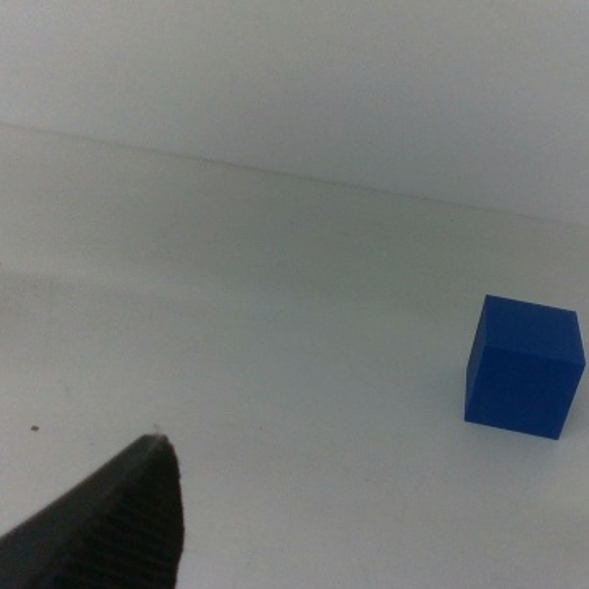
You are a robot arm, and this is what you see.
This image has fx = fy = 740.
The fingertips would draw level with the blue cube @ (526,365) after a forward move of 22.7 centimetres.
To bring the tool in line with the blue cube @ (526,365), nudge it right.
